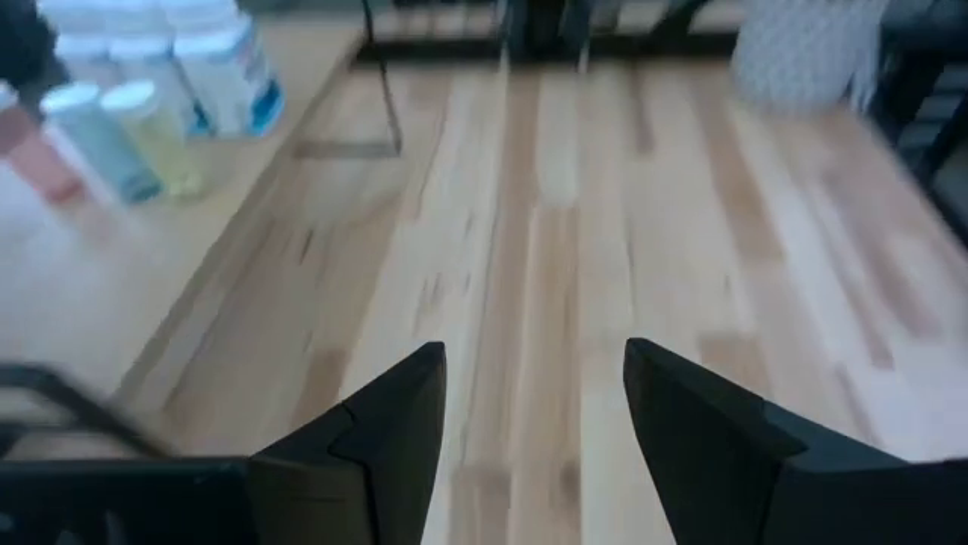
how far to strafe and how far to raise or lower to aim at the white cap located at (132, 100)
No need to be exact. left 19 cm, up 6 cm
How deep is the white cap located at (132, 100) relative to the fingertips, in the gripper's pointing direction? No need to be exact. 16 cm
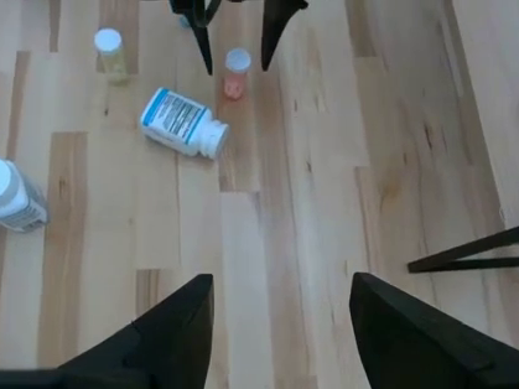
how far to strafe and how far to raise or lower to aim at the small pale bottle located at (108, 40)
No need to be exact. left 15 cm, up 9 cm
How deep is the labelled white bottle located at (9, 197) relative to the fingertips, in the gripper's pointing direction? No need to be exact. 23 cm
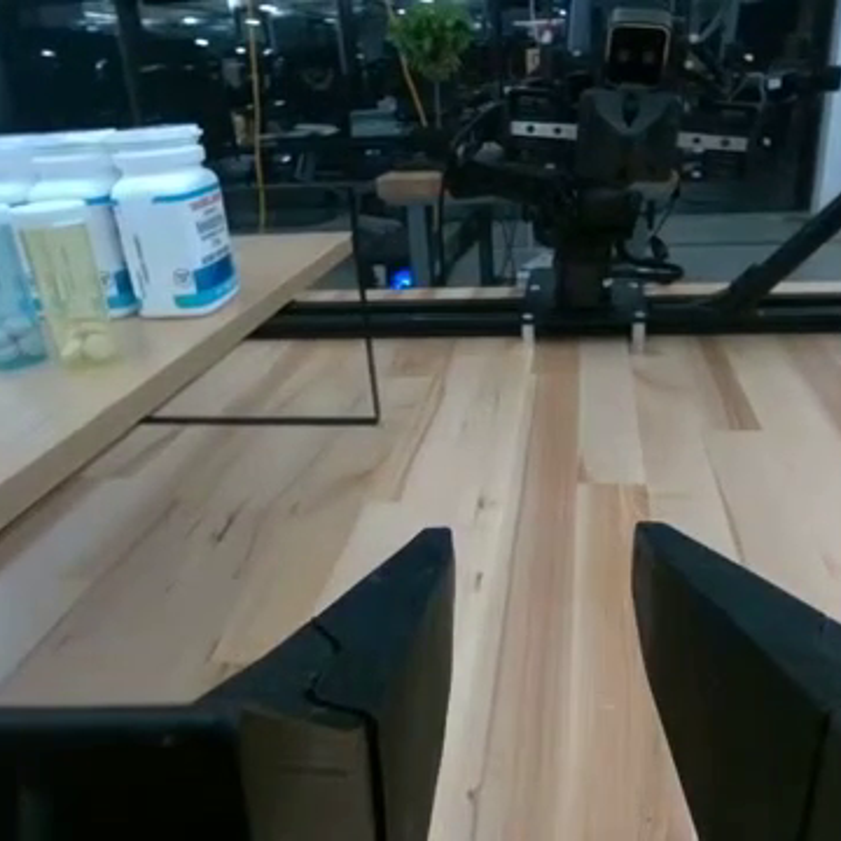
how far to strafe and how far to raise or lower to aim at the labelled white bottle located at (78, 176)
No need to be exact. left 19 cm, up 5 cm
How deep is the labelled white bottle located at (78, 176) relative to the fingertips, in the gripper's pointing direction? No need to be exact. 27 cm
